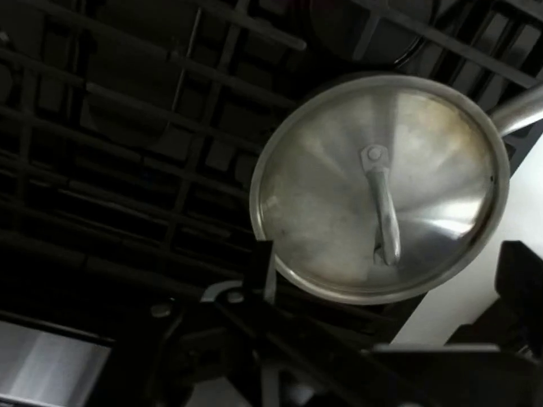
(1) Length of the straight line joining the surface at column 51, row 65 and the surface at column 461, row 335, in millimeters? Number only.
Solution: 555
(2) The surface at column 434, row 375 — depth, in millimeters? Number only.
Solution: 84
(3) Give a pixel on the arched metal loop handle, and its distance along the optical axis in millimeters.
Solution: column 386, row 210, 254 mm
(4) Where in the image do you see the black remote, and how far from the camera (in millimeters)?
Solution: not visible
